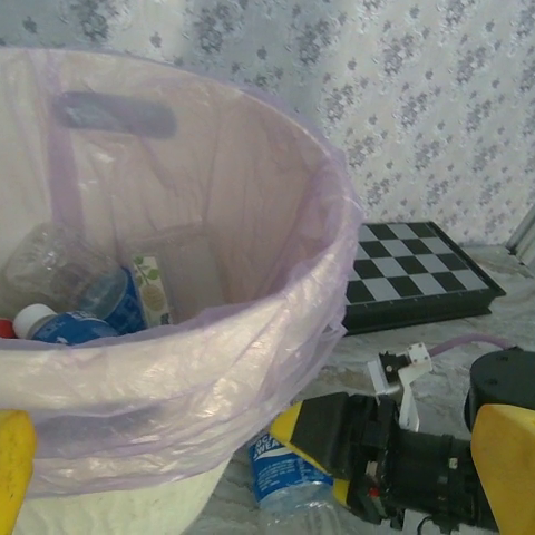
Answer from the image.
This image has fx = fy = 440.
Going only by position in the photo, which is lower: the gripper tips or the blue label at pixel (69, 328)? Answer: the gripper tips
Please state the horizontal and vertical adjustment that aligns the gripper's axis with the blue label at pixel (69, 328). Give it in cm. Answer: 11.6 to the left, 8.4 down
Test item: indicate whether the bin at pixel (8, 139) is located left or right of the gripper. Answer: left
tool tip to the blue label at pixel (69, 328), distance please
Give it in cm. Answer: 22.0
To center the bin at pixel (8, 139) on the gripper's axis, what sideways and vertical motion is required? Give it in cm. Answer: 17.1 to the left, 2.2 up
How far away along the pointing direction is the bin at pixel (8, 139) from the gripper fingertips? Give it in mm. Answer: 244
